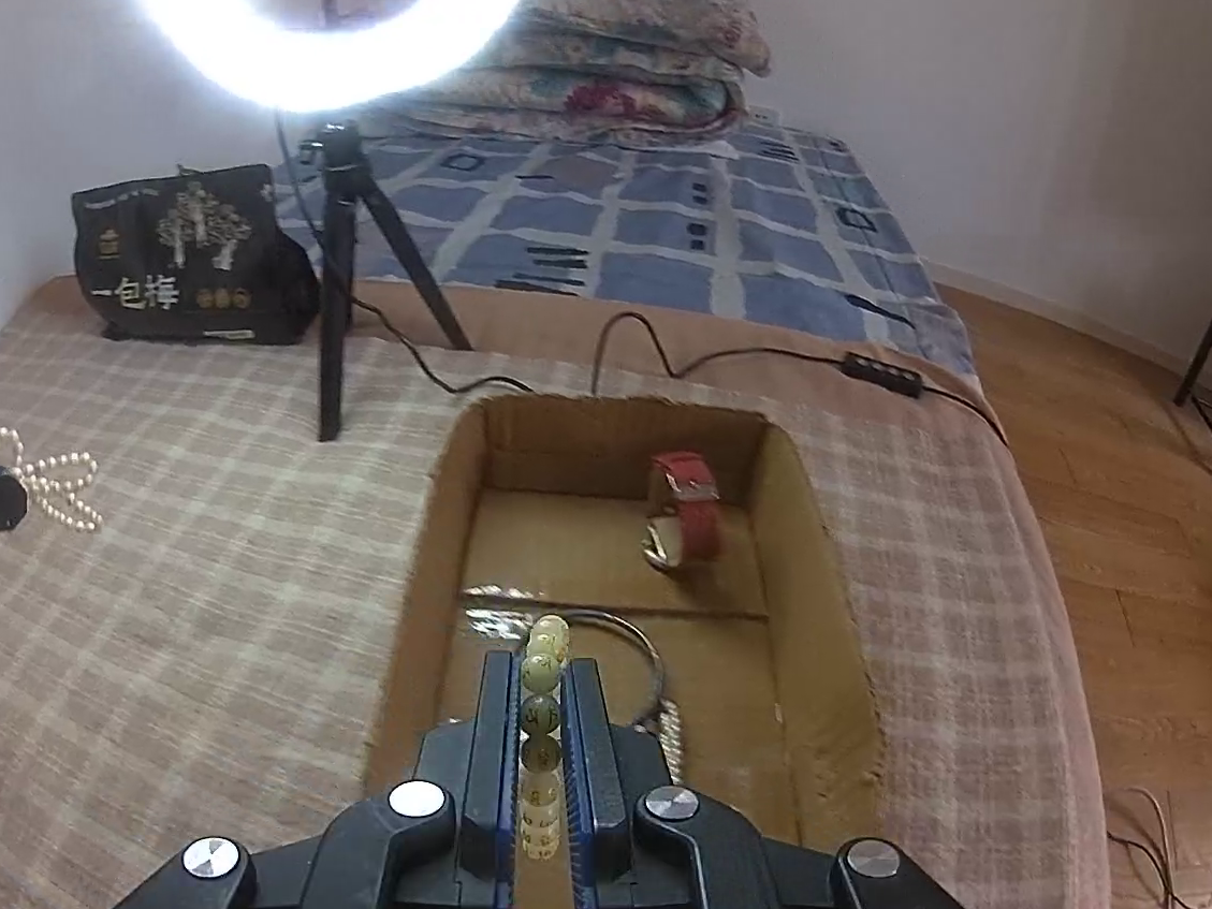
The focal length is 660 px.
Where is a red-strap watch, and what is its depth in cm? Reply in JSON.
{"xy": [681, 501], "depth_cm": 28.9}
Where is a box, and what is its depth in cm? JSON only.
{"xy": [537, 506], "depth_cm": 36.2}
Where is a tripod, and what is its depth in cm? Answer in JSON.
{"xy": [340, 297], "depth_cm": 39.5}
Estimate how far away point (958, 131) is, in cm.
110.3
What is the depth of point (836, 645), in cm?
24.1
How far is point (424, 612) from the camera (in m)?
0.27
